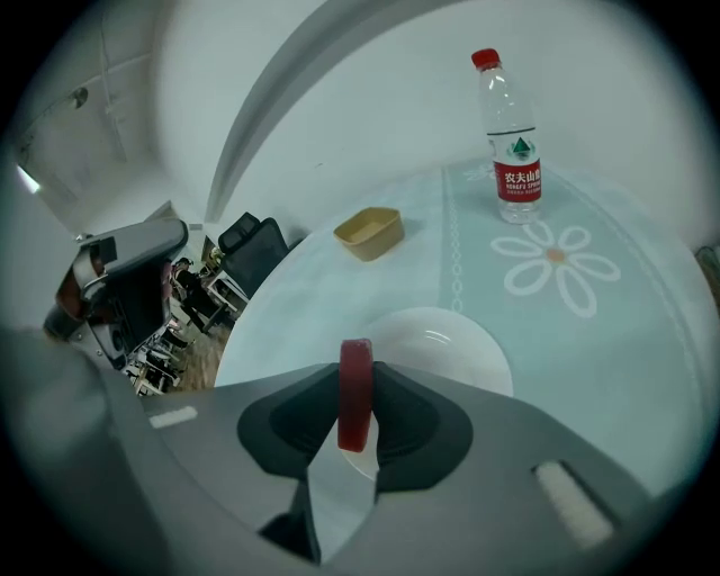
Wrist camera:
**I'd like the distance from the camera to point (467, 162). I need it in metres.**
Somewhere near 0.480 m.

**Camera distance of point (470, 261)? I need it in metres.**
Somewhere near 0.198 m.

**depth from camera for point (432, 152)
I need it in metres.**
Approximately 0.550 m.

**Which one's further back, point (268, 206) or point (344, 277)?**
The farther one is point (268, 206).

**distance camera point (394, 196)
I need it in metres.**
0.522 m.

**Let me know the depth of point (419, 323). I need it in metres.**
About 0.171 m from the camera.

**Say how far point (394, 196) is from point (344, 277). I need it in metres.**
They're about 0.374 m apart.

